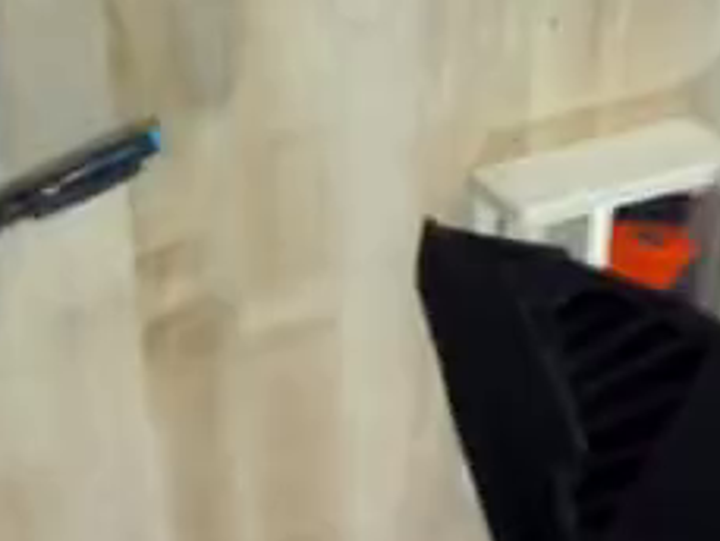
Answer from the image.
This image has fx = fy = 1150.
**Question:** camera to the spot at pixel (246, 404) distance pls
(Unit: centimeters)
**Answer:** 52.5 centimeters

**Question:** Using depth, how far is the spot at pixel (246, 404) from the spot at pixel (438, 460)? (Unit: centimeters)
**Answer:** 11.9 centimeters

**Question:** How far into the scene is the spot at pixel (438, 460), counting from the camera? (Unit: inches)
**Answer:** 23.5 inches

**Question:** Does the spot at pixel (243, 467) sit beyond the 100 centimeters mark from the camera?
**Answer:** no

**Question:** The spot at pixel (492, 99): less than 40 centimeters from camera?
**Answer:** no

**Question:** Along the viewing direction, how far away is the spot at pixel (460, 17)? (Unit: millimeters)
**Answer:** 476 millimeters

